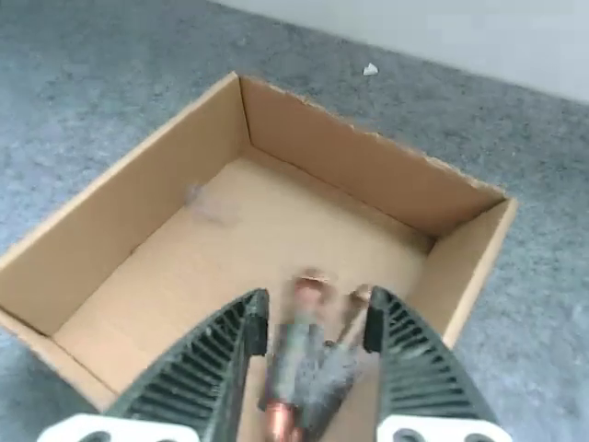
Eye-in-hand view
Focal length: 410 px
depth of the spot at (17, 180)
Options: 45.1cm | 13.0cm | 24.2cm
24.2cm
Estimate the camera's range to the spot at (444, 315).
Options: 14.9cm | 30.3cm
14.9cm
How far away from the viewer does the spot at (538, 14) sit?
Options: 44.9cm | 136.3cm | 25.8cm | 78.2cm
25.8cm
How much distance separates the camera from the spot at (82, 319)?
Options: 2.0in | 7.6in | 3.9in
7.6in
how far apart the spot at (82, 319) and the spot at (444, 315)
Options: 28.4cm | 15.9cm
15.9cm
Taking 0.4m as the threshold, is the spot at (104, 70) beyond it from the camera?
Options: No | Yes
No
